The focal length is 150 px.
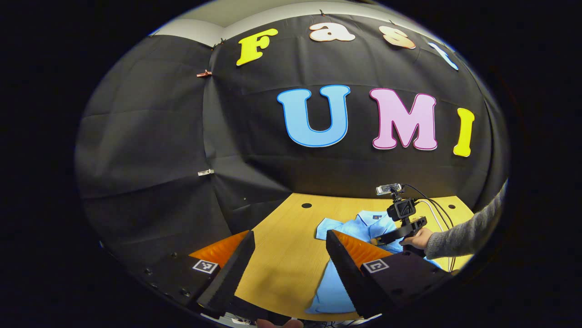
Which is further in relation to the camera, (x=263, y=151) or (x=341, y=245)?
(x=263, y=151)

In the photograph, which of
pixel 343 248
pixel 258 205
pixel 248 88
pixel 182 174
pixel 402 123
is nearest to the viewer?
pixel 343 248

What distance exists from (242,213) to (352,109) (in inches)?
33.75

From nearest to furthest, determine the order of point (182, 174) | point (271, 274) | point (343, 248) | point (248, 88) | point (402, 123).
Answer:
point (343, 248) < point (271, 274) < point (402, 123) < point (182, 174) < point (248, 88)

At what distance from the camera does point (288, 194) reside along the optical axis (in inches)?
34.45

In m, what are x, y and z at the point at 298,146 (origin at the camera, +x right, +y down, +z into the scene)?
(0.040, -0.117, 0.700)

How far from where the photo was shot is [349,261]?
0.261 feet

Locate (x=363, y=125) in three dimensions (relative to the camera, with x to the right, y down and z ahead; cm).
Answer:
(32.6, -20.7, 56.3)

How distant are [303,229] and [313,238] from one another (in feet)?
0.23

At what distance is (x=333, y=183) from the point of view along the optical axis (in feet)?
2.44

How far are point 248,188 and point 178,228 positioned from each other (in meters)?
0.48

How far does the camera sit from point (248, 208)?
818 mm

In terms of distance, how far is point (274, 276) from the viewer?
0.29 metres

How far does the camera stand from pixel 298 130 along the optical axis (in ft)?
2.16

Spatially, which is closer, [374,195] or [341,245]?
[341,245]

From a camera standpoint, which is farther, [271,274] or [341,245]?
[271,274]

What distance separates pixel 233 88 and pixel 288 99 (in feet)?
1.21

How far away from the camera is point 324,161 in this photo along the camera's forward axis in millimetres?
694

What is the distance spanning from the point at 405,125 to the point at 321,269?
714mm

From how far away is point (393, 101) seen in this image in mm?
471

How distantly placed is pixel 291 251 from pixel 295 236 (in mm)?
86

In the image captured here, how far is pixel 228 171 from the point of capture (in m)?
0.75

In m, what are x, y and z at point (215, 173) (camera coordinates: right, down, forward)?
(-0.404, 0.040, 0.715)
